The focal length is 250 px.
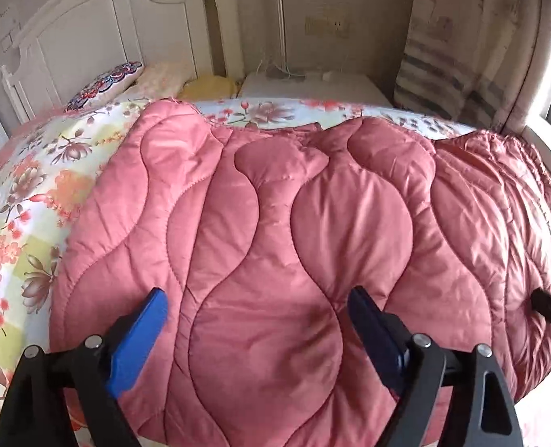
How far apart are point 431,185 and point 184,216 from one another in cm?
18.9

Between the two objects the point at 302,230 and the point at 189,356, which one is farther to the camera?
the point at 302,230

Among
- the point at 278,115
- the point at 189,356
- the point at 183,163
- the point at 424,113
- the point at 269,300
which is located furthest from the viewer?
the point at 424,113

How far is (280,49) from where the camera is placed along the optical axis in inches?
35.22

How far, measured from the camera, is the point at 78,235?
128 millimetres

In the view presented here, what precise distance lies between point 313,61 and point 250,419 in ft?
3.915

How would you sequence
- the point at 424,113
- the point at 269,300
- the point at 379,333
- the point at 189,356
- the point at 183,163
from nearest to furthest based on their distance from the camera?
the point at 379,333
the point at 189,356
the point at 269,300
the point at 183,163
the point at 424,113

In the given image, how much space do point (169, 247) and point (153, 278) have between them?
24 mm

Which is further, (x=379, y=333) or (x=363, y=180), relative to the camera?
(x=363, y=180)

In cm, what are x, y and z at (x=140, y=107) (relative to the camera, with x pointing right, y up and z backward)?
(-25.8, 22.8, -39.2)

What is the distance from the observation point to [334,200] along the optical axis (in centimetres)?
16.4

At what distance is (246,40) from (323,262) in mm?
1092

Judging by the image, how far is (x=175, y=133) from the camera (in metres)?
0.193

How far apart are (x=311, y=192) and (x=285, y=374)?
4.54 inches

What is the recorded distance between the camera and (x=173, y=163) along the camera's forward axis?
177 millimetres

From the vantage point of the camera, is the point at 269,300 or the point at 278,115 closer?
the point at 269,300

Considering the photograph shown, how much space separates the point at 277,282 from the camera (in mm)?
141

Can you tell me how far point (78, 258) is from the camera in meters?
0.121

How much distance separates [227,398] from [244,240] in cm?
9.4

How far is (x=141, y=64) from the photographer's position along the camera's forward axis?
2.595 ft

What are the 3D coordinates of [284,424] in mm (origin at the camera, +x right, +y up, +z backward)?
(7, -97, -91)

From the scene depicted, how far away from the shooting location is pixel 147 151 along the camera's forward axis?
17.1cm

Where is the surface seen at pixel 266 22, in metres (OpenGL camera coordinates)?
(-0.020, 0.849, -0.797)
